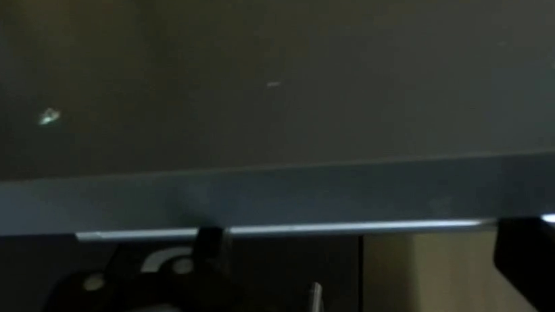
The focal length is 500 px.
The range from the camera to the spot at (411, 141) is 12.2 centimetres.
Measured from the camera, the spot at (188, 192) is 12.9 centimetres away.
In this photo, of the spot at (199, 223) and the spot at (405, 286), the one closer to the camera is the spot at (199, 223).
